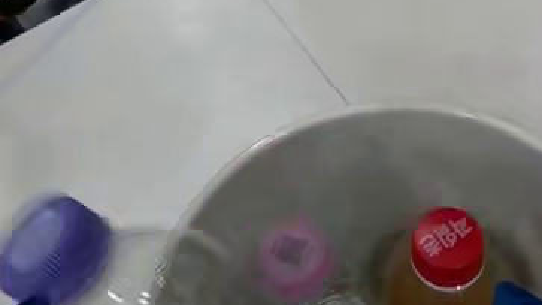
- Which of the gray bin or the pink cap at (291, 256) is the shorter distance from the camera?
= pink cap
- The red cap at (448, 247): how wide? In cm, please. Leave out the unit.
= 3.0
- Compute the depth of the red cap at (448, 247) in camera coordinates. In cm, please. Leave out the unit.
= 25.4
